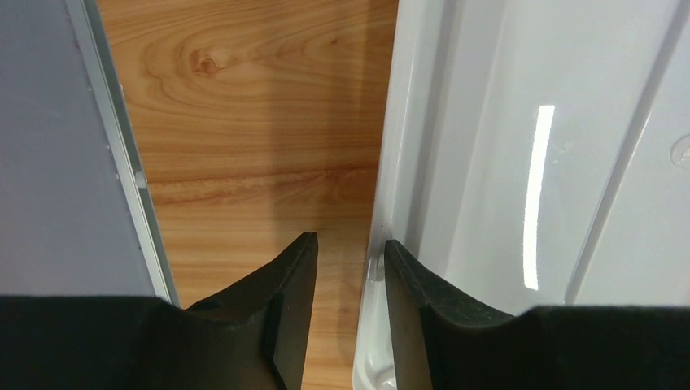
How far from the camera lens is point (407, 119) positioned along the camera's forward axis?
0.431 ft

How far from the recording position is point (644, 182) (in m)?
0.132

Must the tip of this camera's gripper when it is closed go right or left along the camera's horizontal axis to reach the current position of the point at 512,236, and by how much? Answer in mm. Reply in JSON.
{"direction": "right", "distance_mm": 68}

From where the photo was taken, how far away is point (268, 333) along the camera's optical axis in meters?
0.069

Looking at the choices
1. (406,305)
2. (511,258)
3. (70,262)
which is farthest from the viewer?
(70,262)

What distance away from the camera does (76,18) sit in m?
0.136

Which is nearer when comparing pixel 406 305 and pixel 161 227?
pixel 406 305

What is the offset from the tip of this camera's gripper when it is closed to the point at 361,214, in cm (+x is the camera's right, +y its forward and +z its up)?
(0.5, 0.1, 1.2)

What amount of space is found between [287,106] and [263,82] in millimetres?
12

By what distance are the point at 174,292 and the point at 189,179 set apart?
2.69 inches

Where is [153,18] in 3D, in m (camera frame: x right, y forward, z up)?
(-0.073, 0.128, 0.067)

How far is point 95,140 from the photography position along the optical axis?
154 mm

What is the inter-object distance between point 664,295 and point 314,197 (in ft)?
0.511

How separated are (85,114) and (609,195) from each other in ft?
0.717

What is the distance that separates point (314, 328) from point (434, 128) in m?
0.113

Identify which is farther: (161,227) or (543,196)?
(161,227)

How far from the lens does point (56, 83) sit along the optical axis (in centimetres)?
14.5

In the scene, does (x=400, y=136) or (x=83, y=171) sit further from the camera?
(x=83, y=171)

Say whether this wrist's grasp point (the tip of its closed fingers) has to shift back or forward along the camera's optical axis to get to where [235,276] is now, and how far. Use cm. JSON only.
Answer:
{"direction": "forward", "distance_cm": 1.9}

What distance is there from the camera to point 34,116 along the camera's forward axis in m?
0.148

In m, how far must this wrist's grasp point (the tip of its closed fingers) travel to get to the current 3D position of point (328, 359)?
0.075

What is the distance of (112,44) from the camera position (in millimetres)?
134

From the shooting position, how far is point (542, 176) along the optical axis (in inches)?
5.31

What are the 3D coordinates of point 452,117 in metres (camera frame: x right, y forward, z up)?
(0.038, 0.130, 0.030)

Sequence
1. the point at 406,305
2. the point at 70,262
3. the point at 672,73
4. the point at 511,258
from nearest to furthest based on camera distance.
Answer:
the point at 406,305
the point at 672,73
the point at 511,258
the point at 70,262

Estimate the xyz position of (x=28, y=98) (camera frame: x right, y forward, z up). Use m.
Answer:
(-0.135, 0.145, 0.042)
